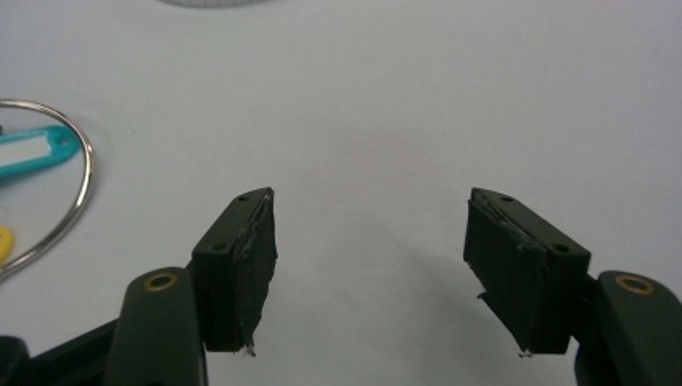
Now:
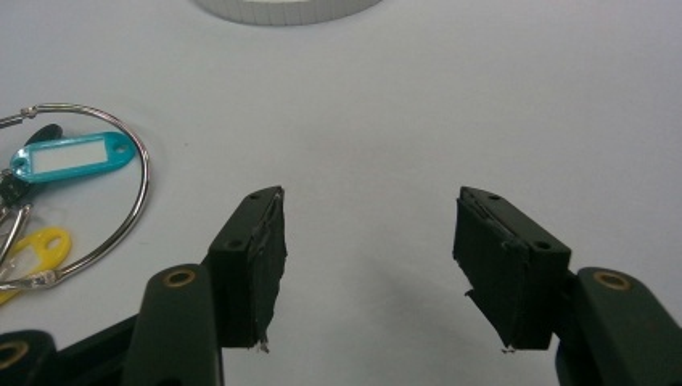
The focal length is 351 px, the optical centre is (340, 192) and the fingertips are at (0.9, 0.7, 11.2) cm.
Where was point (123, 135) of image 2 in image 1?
[65, 128]
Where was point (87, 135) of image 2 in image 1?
[29, 131]
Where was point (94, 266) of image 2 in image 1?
[38, 260]
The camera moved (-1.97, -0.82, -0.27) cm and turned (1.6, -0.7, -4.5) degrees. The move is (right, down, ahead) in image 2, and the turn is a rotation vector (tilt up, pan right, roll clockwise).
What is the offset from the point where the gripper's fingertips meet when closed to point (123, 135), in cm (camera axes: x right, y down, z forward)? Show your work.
Same point in image 1: (65, 128)
Lens distortion: small
Without the rotation = (65, 128) rotated by (-1.6, 0.7, 4.5) degrees = (79, 118)
Shift in x = 79 - 123 = -44 px
Pixels from centre = 79 - 340 = -261 px
Depth = (focal length * move right - pixels from centre * move ahead) / shift = (351 * (-1.97) - (-261) * (-0.27)) / (-44) = (-691.47 - 70.47) / (-44) = -761.94 / (-44) = 17.3 cm
Right of the camera = (x - centre x) * depth / focal length = (123 - 340) * 17.3 / 351 = -10.7 cm
Down from the camera = (y - centre y) * depth / focal length = (135 - 192) * 17.3 / 351 = -2.8 cm
From the fingertips = (right, down, depth) - fingertips = (-10.7, -2.8, 17.3) - (0.9, 0.7, 11.2) = (-11.6, -3.5, 6.1) cm
Between the fingers? no
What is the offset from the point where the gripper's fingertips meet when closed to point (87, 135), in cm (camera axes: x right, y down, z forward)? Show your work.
Same point in image 1: (29, 131)
Lens distortion: small
Without the rotation = (29, 131) rotated by (-1.6, 0.7, 4.5) degrees = (43, 118)
Shift in x = 43 - 87 = -44 px
Pixels from centre = 43 - 340 = -297 px
Depth = (focal length * move right - pixels from centre * move ahead) / shift = (351 * (-1.97) - (-297) * (-0.27)) / (-44) = (-691.47 - 80.19) / (-44) = -771.66 / (-44) = 17.5 cm
Right of the camera = (x - centre x) * depth / focal length = (87 - 340) * 17.5 / 351 = -12.6 cm
Down from the camera = (y - centre y) * depth / focal length = (135 - 192) * 17.5 / 351 = -2.8 cm
From the fingertips = (right, down, depth) - fingertips = (-12.6, -2.8, 17.5) - (0.9, 0.7, 11.2) = (-13.5, -3.5, 6.3) cm
Between the fingers? no
